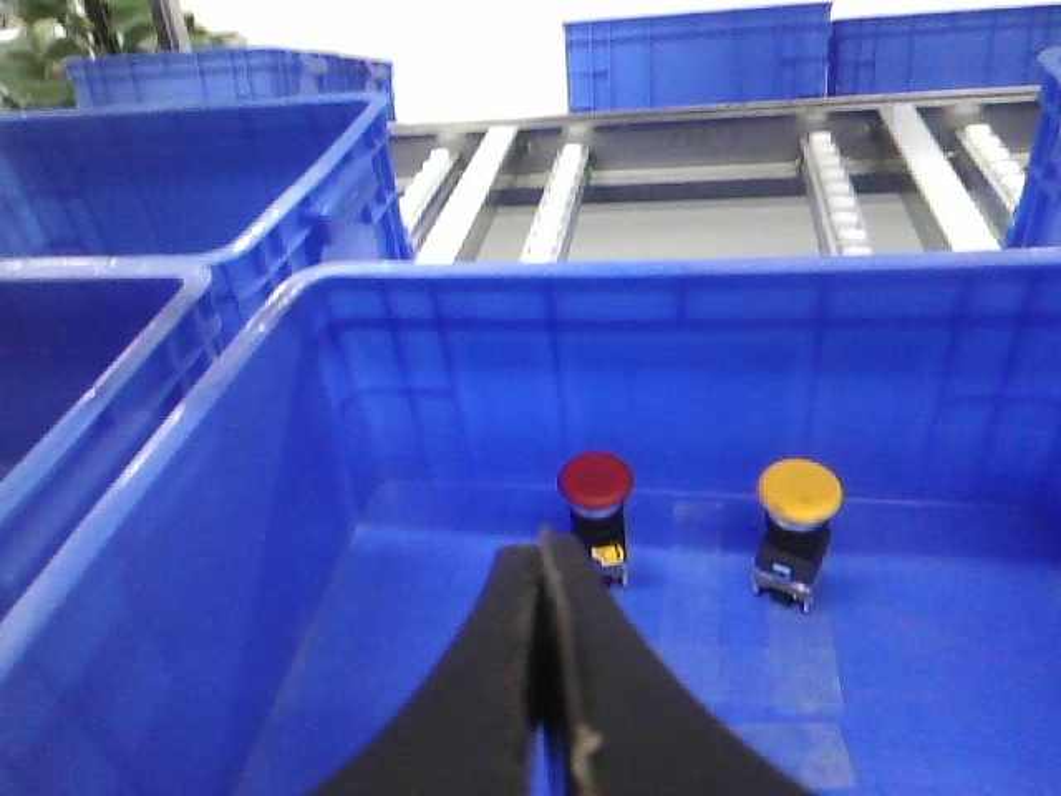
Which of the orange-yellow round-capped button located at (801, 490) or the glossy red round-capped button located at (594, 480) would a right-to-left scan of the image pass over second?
the glossy red round-capped button
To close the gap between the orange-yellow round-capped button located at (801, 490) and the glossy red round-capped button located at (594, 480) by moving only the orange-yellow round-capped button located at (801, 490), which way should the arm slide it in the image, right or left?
left
